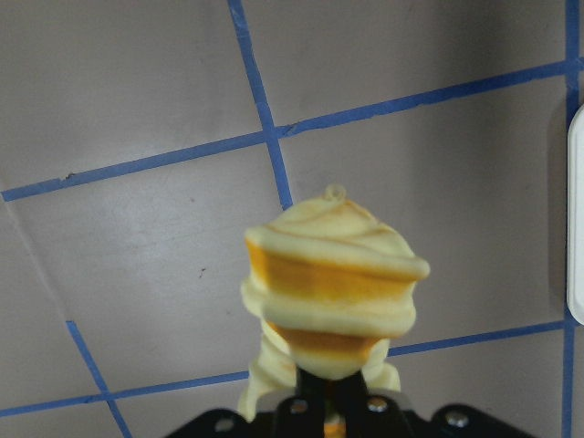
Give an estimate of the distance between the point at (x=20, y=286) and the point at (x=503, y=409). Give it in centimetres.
Approximately 51.1 cm.

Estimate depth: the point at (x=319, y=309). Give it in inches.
4.7 in, roughly.

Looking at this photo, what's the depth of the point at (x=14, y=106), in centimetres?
Around 35.0 cm.

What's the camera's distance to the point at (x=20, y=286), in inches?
16.4 in.

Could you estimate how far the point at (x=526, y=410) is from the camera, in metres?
Looks like 0.448 m.

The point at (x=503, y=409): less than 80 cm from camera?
Yep.

